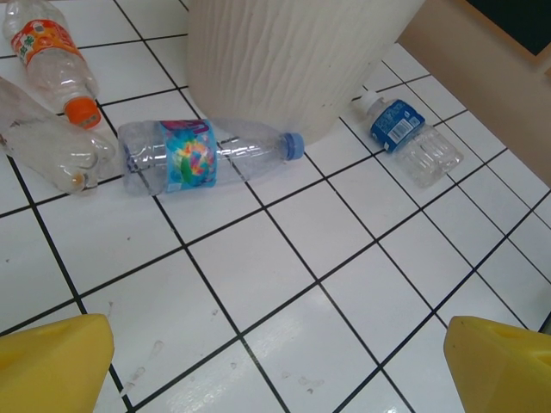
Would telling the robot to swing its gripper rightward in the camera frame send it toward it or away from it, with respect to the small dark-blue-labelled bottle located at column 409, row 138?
Toward it

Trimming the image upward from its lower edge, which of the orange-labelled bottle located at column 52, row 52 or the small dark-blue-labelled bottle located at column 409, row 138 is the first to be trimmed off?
The small dark-blue-labelled bottle

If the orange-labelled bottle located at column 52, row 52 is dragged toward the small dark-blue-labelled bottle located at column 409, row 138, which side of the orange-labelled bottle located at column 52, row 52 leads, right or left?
Right

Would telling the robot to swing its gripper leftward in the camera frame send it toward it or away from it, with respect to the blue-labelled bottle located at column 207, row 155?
Toward it

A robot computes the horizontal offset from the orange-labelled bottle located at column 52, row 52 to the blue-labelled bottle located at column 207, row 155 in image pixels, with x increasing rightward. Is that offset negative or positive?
Positive

